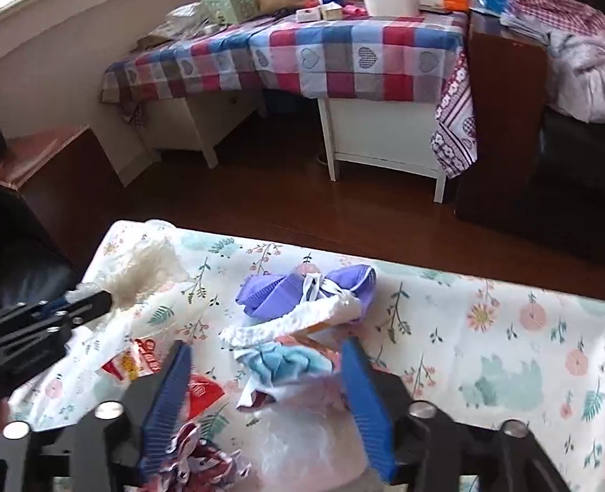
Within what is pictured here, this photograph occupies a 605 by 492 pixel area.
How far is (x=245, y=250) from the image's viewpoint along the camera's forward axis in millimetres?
285

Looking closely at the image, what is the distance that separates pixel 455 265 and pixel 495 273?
0.118 meters

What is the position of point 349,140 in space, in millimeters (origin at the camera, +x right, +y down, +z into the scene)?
(149, -322, 983)

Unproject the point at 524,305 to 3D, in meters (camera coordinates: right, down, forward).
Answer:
(0.167, 0.041, 0.207)

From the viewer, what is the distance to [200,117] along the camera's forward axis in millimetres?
1166

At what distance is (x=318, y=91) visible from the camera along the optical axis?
2.739 ft

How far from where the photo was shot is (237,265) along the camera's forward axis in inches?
11.03

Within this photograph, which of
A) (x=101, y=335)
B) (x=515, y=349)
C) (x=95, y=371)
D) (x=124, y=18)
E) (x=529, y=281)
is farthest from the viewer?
(x=124, y=18)

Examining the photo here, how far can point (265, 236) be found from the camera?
40.00 inches

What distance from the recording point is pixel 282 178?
1.181m

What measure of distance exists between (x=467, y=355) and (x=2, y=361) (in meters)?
0.288

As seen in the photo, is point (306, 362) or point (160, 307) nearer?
point (306, 362)

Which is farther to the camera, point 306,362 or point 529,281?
point 529,281

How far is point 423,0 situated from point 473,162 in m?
0.625

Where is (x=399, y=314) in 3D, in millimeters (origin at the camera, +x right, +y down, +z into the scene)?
(71, 49, 232)

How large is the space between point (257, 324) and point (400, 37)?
0.717 metres

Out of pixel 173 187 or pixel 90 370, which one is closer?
pixel 90 370

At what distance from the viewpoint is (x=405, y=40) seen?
2.092 ft

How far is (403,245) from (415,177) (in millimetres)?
297

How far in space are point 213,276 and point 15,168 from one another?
551mm

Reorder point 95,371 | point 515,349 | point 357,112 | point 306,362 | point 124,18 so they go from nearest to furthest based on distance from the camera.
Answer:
point 306,362, point 515,349, point 95,371, point 357,112, point 124,18

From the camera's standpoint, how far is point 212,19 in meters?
1.045

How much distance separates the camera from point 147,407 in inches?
2.86
